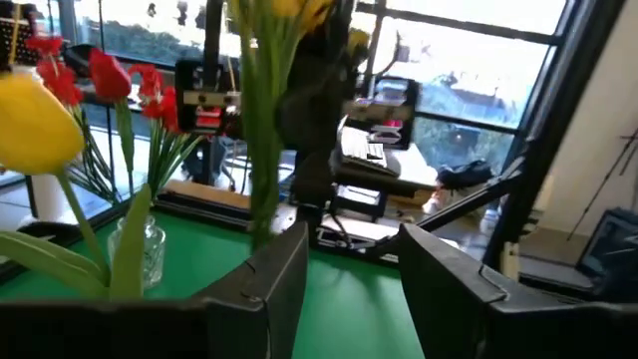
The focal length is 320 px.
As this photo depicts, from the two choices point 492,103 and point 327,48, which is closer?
point 327,48

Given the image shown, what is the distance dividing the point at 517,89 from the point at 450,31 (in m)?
0.874

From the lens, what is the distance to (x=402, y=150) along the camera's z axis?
0.872 ft

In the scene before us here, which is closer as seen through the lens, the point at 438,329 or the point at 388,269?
the point at 438,329

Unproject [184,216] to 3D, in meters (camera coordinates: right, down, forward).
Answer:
(-0.287, 0.070, 0.673)

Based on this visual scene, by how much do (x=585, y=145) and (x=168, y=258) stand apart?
347.7 cm

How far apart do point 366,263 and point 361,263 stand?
0.011 metres

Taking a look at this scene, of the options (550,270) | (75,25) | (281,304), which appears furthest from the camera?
(75,25)

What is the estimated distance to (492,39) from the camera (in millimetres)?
3024

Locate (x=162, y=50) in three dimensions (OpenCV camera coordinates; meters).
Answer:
(-1.582, -1.318, 3.178)

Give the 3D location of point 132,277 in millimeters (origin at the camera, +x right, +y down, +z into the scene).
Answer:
(-112, 55, 188)

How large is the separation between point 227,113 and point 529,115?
3.614m

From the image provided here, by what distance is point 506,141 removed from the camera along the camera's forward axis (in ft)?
10.801

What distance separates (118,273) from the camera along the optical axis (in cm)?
18.6

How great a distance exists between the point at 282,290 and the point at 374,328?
463mm

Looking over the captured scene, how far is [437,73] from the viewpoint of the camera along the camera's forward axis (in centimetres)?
318.8

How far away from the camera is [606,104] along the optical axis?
106.20 inches

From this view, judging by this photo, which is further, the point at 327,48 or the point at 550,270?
the point at 550,270

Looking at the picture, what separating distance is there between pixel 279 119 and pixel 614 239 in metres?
3.093

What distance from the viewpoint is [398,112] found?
0.790 feet

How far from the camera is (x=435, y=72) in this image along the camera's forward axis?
3182mm

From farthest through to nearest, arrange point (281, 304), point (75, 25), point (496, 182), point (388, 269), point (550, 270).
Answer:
1. point (75, 25)
2. point (550, 270)
3. point (388, 269)
4. point (496, 182)
5. point (281, 304)

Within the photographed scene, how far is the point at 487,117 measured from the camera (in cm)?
325.7
